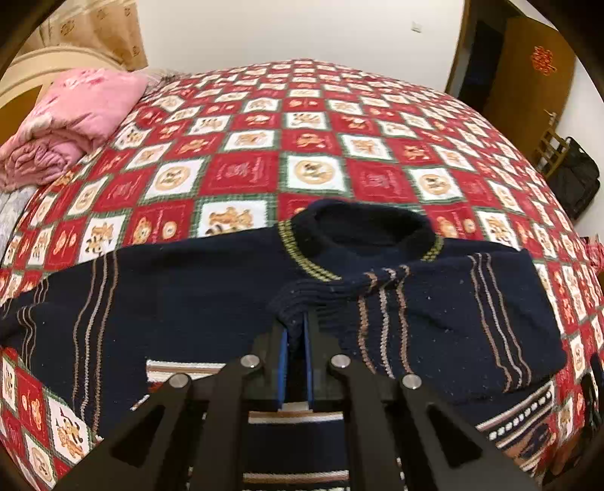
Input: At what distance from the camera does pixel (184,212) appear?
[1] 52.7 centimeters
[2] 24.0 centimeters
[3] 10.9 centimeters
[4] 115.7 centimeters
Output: 2
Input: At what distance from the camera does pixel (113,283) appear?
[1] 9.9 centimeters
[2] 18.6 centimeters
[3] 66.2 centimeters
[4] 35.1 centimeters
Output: 2
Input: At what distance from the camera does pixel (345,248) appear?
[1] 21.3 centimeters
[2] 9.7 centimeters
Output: 1
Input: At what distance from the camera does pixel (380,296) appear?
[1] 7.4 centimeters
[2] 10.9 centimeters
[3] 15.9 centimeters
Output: 3
